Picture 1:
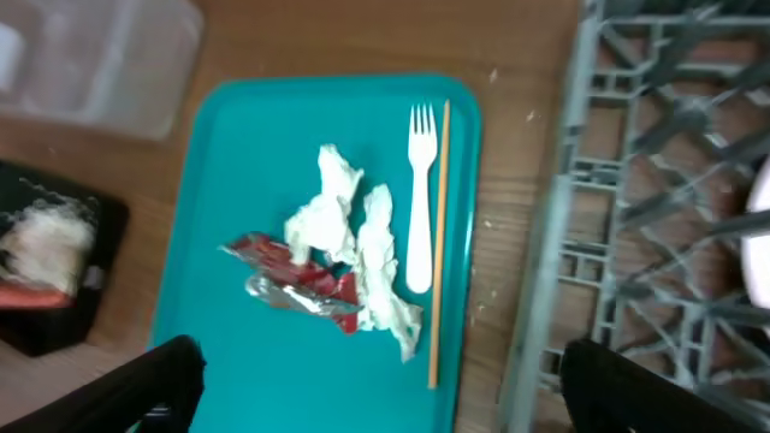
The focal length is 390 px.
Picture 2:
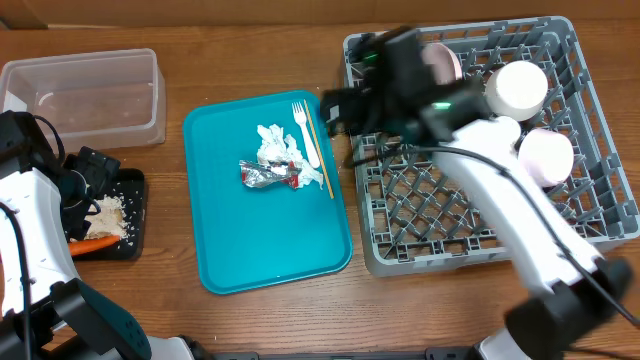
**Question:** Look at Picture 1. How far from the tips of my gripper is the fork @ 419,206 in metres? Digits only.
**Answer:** 0.243

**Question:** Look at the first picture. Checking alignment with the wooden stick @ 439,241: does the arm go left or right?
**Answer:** right

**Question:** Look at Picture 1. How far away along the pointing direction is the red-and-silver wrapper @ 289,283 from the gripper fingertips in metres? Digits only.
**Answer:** 0.182

